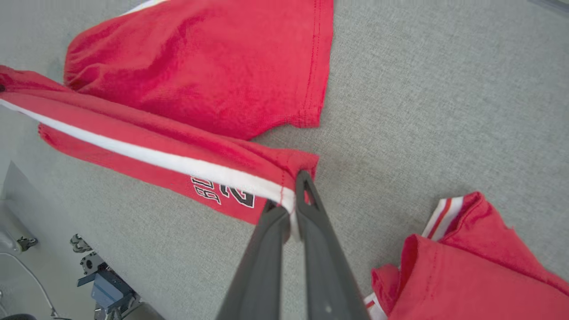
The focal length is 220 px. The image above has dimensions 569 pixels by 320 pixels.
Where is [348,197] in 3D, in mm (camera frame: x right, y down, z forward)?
(58, 35, 199)

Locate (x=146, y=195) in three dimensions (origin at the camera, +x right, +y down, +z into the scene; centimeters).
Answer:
(-16.2, 4.3, 25.4)

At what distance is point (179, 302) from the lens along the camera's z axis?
0.256 meters

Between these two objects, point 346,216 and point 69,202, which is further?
point 69,202

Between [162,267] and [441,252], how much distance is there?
0.284 m

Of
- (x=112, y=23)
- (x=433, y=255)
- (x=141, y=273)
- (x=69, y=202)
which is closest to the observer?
(x=433, y=255)

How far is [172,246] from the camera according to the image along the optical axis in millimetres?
249

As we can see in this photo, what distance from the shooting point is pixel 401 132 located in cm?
19.1

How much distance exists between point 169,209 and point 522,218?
334mm

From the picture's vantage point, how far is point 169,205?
245mm

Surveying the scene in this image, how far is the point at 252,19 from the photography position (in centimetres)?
21.4

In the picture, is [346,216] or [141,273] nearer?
[346,216]

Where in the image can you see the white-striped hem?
(285, 191)

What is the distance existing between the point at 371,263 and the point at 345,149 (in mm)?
105

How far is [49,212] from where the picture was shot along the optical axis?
330mm

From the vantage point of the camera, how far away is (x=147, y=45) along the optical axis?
0.752 ft

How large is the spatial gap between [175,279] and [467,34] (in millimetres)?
388

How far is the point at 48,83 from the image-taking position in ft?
0.670
